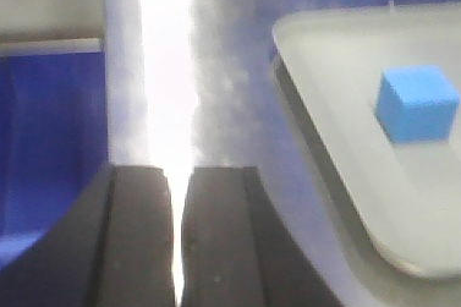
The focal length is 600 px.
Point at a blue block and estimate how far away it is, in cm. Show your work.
Pixel: (417, 103)
Edge pixels: (417, 66), (417, 141)
Size in the image = 141 − 66 = 75 px
Actual size ≈ 4.8 cm
Depth = focal length × actual size / size in the image = 600 × 4.8 / 75 = 38.4 cm
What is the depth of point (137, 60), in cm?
47.0
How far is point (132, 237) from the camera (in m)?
0.096
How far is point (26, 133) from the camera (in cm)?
114.1
